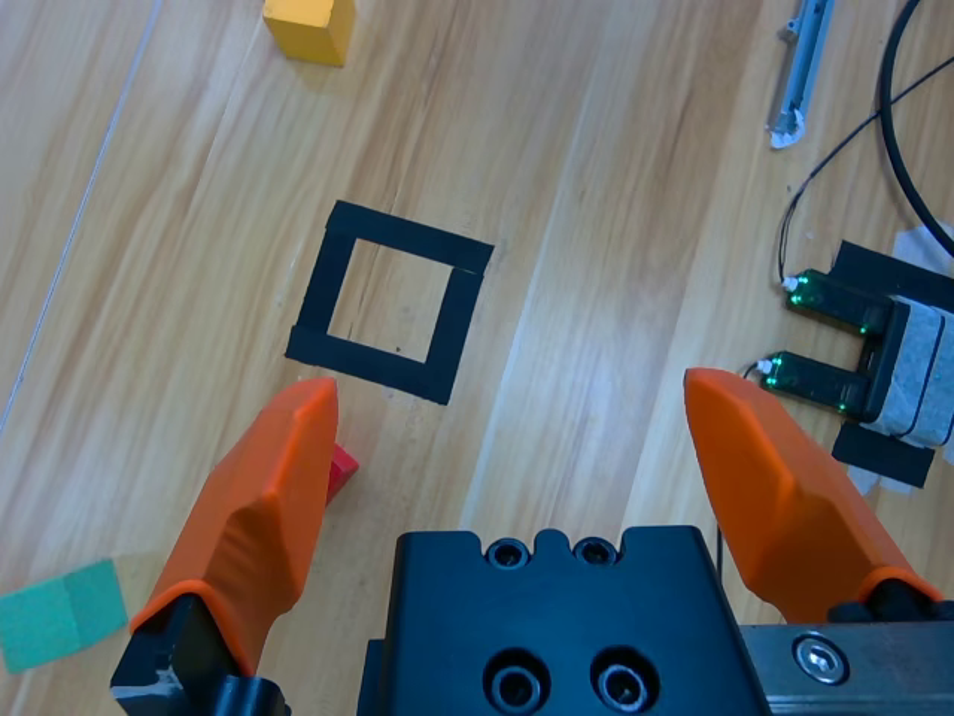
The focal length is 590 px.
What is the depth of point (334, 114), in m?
0.37
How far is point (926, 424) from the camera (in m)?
0.33
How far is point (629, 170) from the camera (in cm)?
36.3
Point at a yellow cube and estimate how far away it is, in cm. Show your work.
Location: (310, 29)
Edges: (272, 34), (352, 34)
Apparent size = 352 - 272 = 80 px
True size ~ 4.9 cm
Distance = focal length * true size / apparent size = 590 * 4.9 / 80 = 36.1 cm
